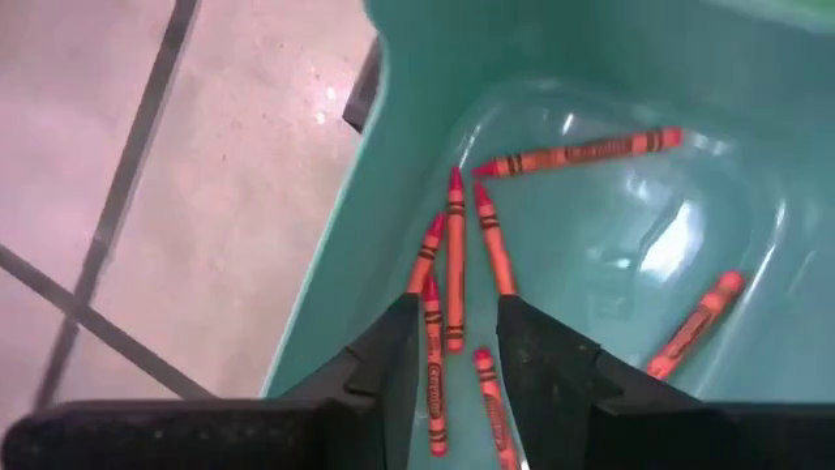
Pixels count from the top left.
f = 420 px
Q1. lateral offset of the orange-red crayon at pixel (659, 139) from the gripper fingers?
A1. right by 0.10 m

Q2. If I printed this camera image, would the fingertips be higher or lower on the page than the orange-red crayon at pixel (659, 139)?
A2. lower

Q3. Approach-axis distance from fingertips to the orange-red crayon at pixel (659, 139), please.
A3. approximately 0.10 m

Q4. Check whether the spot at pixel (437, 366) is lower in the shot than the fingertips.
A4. yep

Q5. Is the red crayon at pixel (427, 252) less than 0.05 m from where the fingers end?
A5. nope

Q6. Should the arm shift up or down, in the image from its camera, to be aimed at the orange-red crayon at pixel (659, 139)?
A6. up

